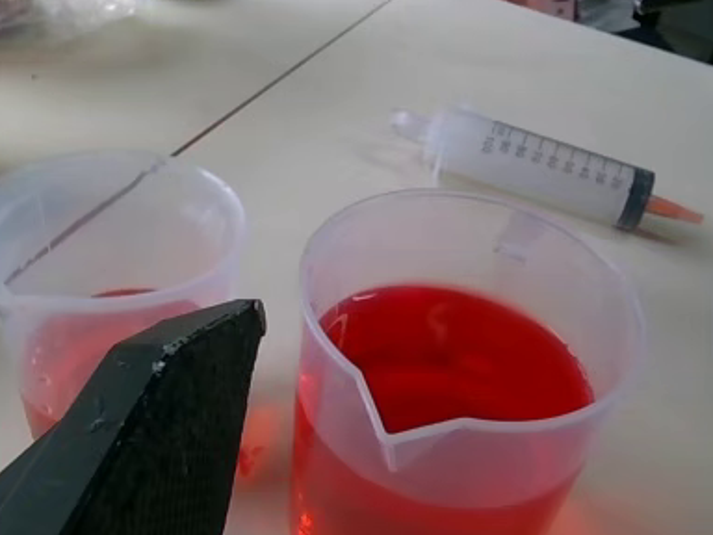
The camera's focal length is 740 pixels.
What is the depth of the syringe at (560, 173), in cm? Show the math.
Physical size ≈ 18.5 cm
Opposite edges: (394, 128), (691, 210)
Apparent size = √((691 − 394)² + (210 − 128)²) = 308 px
Depth = focal length × physical size / apparent size = 740 × 18.5 / 308 = 44.4 cm
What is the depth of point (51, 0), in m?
0.462
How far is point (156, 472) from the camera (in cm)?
6.8
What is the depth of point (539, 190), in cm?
41.5
